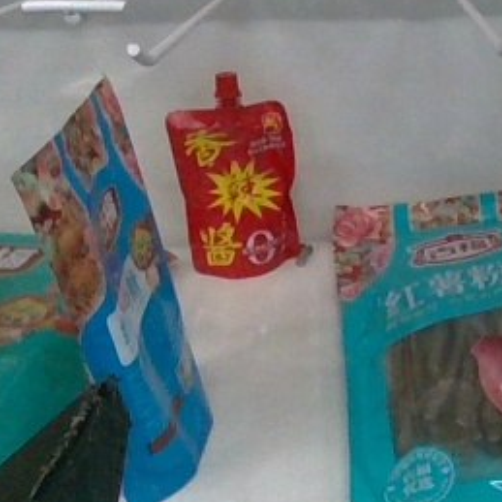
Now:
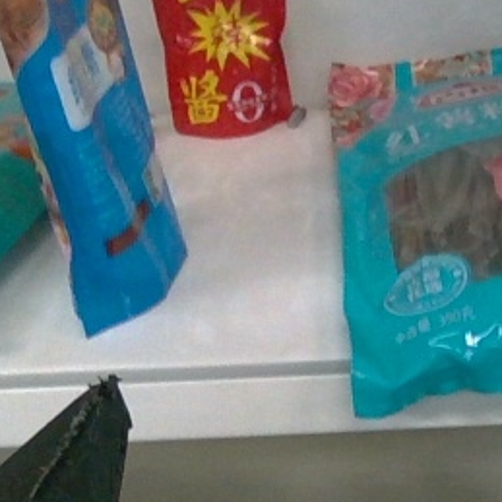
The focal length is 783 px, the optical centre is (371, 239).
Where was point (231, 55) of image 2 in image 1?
[246, 208]
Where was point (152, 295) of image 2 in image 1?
[185, 475]
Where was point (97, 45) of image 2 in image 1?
[139, 268]
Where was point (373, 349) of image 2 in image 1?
out of view
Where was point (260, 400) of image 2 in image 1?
out of view
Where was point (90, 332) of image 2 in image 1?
out of view
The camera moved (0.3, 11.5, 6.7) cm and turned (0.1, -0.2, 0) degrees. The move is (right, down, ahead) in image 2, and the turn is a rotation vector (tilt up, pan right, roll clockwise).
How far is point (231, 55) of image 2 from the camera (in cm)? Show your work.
Match in image 1: (246, 208)
Lens distortion: small
Without the rotation = (246, 208) rotated by (-0.1, 0.2, 0) degrees = (249, 209)
Parallax in y = 209 − 55 = 154 px
Pixels from centre = 209 − 239 = -30 px
Depth = (focal length × move down − pixels from centre × move ahead) / parallax = (783 × 11.5 − (-30) × 6.7) / 154 = (9004.5 − (-201)) / 154 = 9205.5 / 154 = 59.8 cm
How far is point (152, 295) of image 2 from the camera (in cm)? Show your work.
Match in image 1: (185, 475)
Lens distortion: small
Without the rotation = (185, 475) rotated by (-0.1, 0.2, 0) degrees = (188, 476)
Parallax in y = 476 − 295 = 181 px
Pixels from centre = 476 − 239 = 237 px
Depth = (focal length × move down − pixels from centre × move ahead) / parallax = (783 × 11.5 − 237 × 6.7) / 181 = (9004.5 − 1587.9) / 181 = 7416.6 / 181 = 41.0 cm
